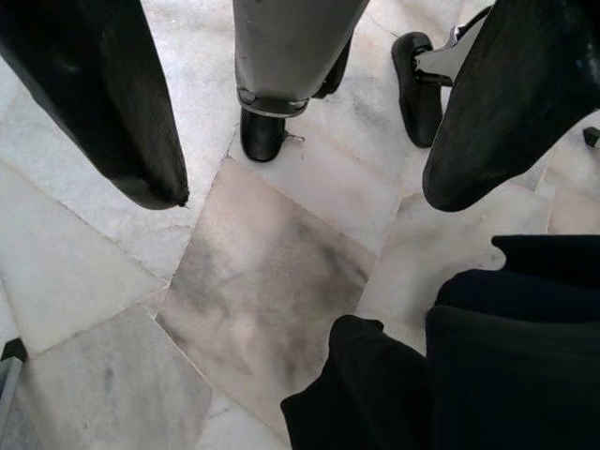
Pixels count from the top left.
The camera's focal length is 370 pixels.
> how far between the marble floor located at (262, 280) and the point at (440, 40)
about 49.6 centimetres
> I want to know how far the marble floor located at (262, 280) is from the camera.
about 60.6 centimetres
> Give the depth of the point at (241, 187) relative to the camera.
about 59.3 centimetres
